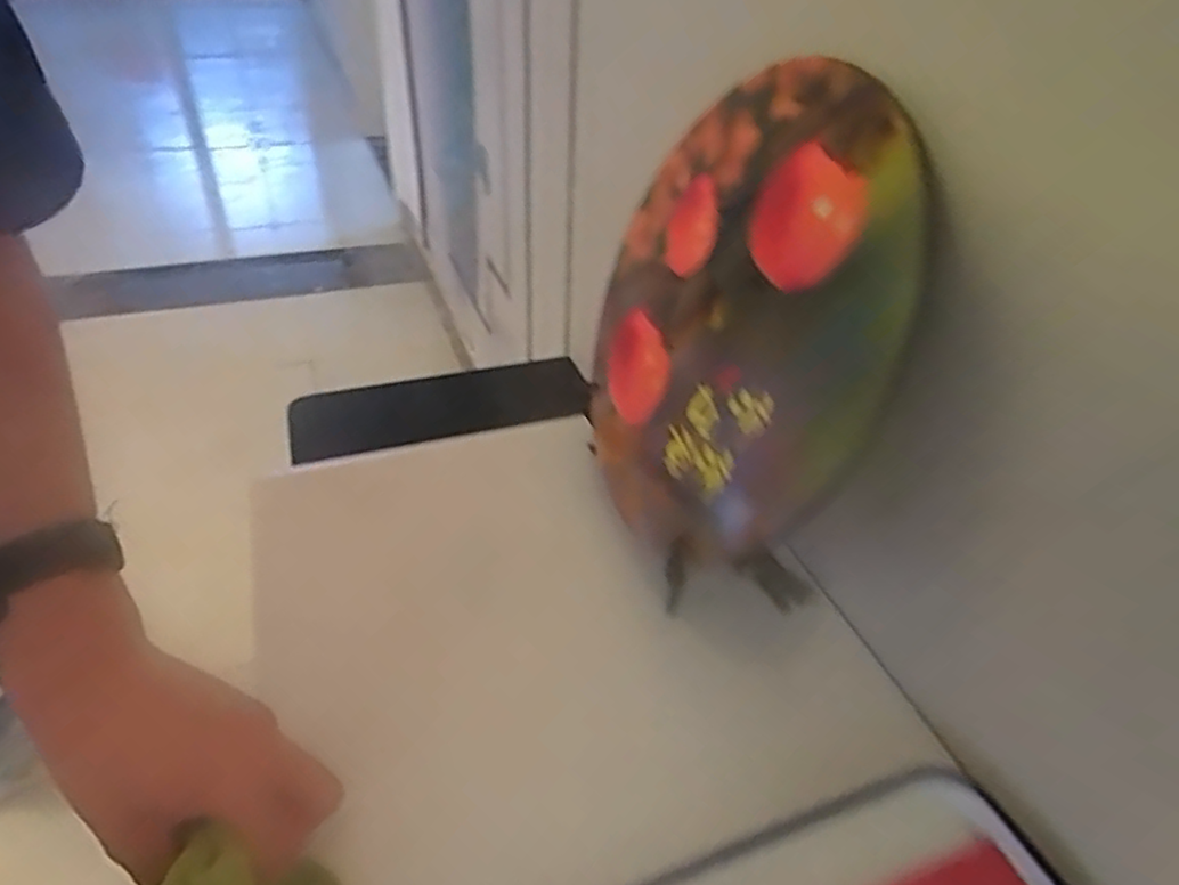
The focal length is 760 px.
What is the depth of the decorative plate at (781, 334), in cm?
45.1
